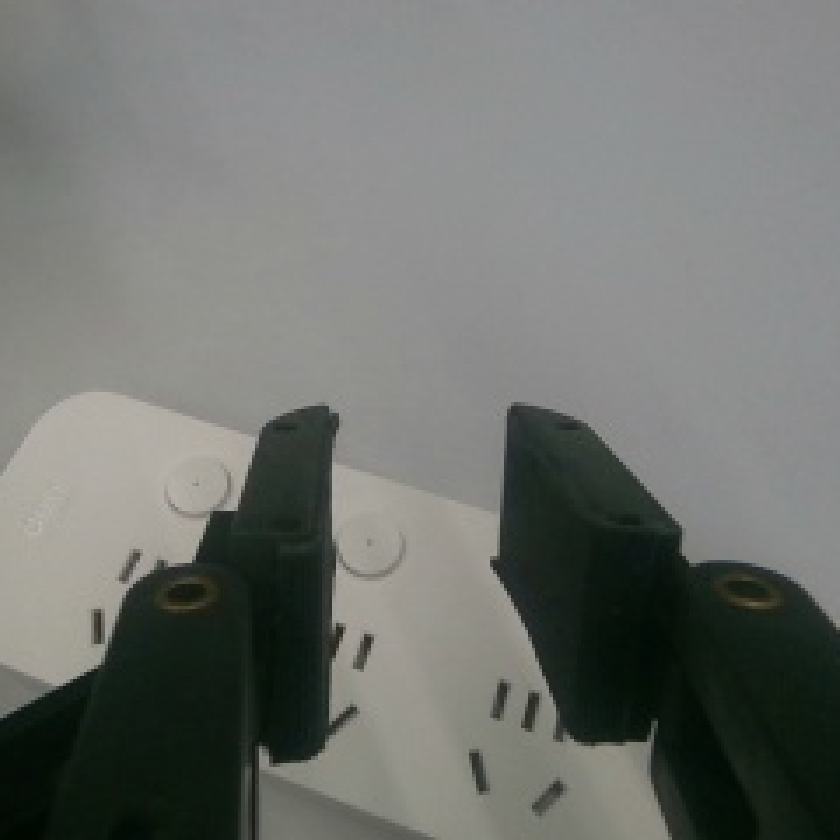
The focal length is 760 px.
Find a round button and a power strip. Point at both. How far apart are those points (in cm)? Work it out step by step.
Round button: pixel (369, 540), depth ≈ 17.1 cm
Power strip: pixel (453, 761), depth ≈ 15.0 cm
Offset across the image ≈ 4.3 cm
Depth offset = 17.1 - 15.0 = 2.1 cm
Distance = √(offset across the image² + depth offset²) = √(4.3² + 2.1²) = 4.8 cm
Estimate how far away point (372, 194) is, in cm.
26.6
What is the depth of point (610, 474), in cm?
8.4
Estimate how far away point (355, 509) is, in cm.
17.7
